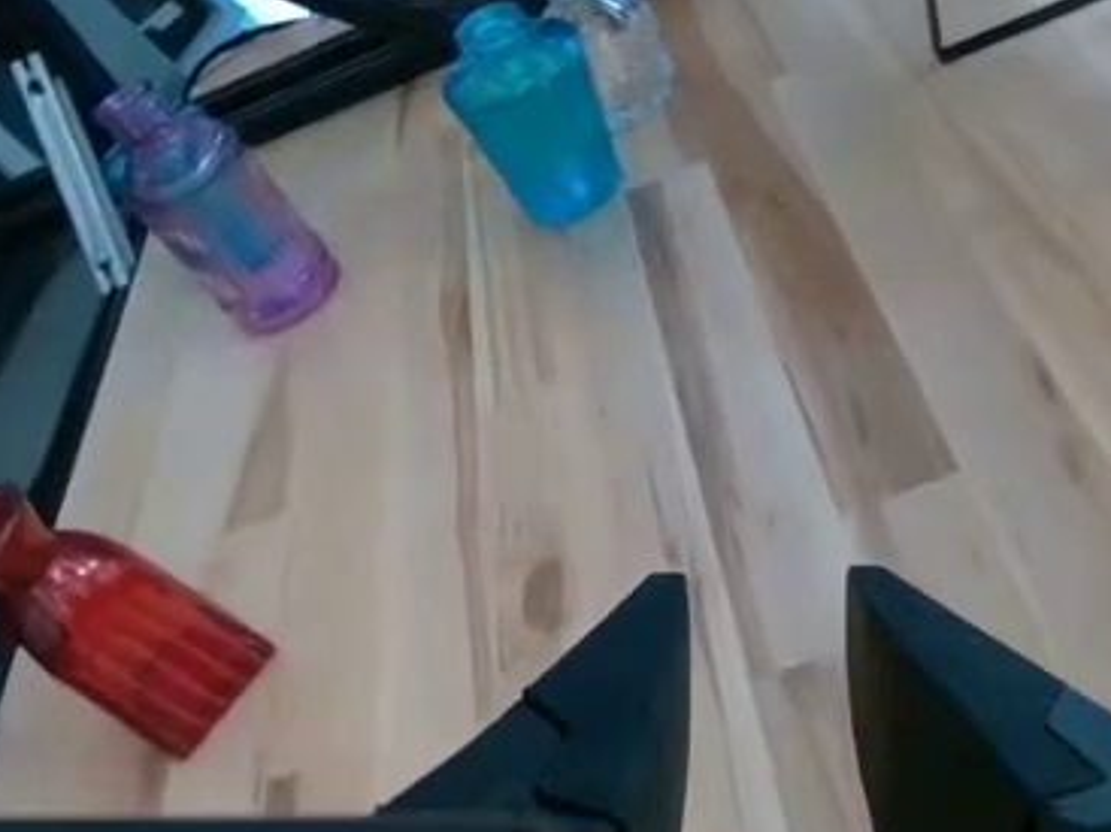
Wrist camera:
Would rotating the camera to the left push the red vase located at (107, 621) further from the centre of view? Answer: no
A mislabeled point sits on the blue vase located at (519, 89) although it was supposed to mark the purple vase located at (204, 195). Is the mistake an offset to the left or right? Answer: right
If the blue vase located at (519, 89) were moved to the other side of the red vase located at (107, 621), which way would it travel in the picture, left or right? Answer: left
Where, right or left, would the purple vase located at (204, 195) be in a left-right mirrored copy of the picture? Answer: right
